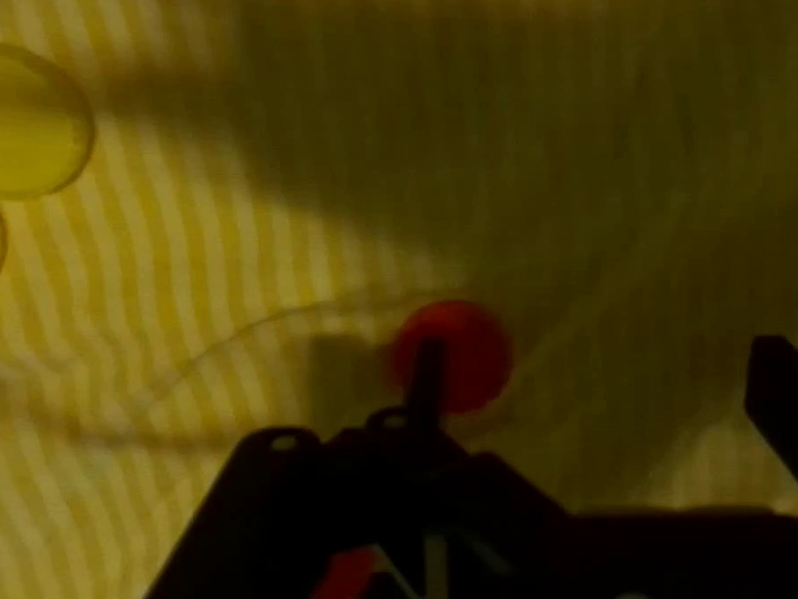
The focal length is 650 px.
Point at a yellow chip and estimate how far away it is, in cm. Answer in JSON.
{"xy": [0, 109], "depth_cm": 13.4}
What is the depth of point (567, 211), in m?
0.161
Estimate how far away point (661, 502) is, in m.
0.194
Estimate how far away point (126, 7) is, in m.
0.136
